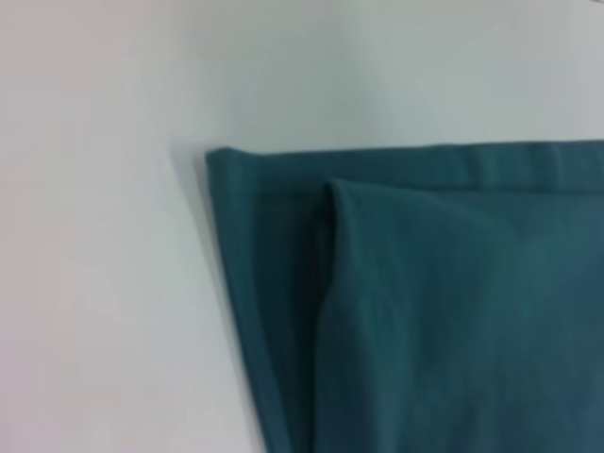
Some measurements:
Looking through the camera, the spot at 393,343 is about 27.2 cm away.
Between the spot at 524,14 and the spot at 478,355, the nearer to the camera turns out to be the spot at 478,355.
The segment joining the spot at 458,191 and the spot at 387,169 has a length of 5.0 cm.
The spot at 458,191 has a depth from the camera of 34.6 cm.
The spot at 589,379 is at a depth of 33.9 cm.
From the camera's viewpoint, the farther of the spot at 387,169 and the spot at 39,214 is the spot at 387,169.
